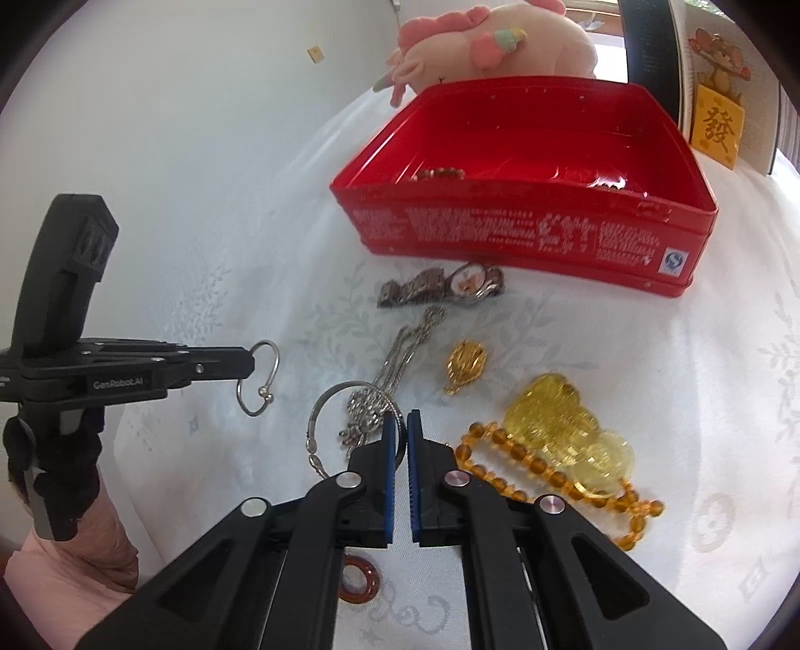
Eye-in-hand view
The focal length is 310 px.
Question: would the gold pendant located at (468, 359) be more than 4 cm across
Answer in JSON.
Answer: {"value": false}

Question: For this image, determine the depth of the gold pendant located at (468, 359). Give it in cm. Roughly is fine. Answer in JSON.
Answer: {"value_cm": 16}

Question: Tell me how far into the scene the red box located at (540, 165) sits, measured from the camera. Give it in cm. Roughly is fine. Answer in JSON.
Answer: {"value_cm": 23}

